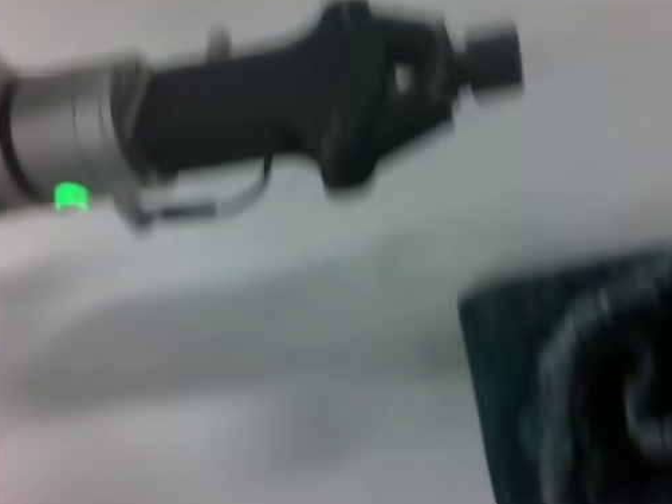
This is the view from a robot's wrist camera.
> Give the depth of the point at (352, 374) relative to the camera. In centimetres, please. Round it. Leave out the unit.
36
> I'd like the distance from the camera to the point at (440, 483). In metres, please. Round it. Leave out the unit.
0.32
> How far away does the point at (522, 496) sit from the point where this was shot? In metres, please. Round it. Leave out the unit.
0.31
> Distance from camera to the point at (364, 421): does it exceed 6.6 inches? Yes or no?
yes
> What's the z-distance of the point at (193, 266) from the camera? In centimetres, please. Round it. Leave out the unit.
42
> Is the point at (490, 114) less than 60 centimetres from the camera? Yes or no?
yes
